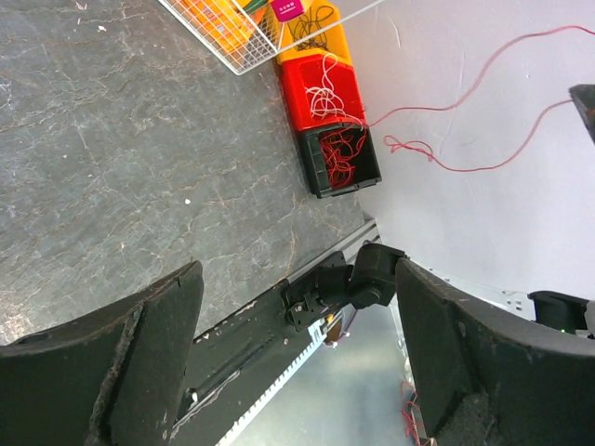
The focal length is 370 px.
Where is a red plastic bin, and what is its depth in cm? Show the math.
Pixel: (302, 73)
Opposite edges: (316, 54), (327, 124)
Size in the image = √((327 − 316)² + (124 − 54)²) = 71 px
Actual size ≈ 12.1 cm
Distance = focal length × actual size ÷ size in the image = 370 × 12.1 ÷ 71 = 63.1 cm
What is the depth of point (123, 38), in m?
0.401
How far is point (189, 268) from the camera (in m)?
0.135
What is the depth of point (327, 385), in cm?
59.3
